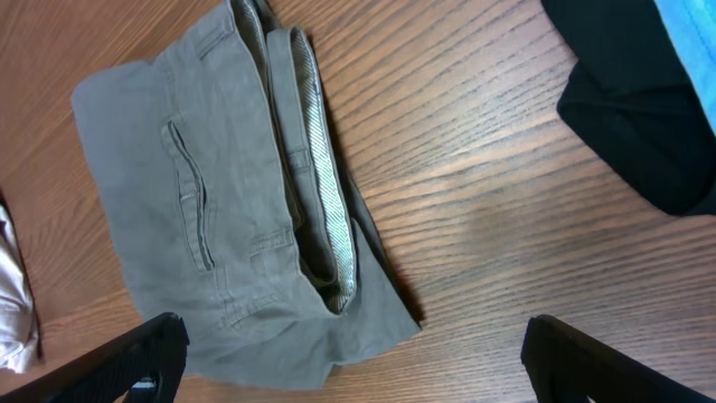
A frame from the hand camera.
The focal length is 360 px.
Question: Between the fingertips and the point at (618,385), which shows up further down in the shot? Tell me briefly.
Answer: The point at (618,385) is further down in the shot.

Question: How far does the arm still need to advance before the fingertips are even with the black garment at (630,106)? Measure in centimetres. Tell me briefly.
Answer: 11 cm.

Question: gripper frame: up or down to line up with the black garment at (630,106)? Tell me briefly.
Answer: Go up.

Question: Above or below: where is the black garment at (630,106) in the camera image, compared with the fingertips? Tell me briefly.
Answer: In the camera image, the black garment at (630,106) is above the fingertips.

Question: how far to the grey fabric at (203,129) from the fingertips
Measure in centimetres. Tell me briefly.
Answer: Around 25 cm, I'd say.

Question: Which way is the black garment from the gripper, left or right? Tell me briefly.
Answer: right

